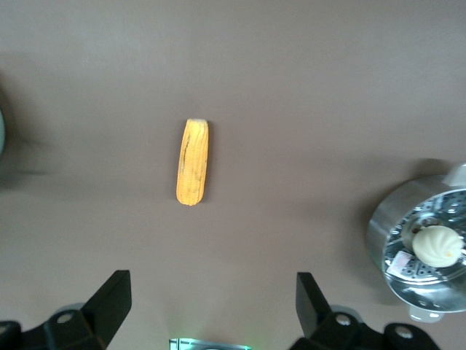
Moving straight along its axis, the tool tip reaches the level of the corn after 12.9 inches.
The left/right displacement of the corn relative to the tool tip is 2.1 inches left.
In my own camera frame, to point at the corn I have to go up.
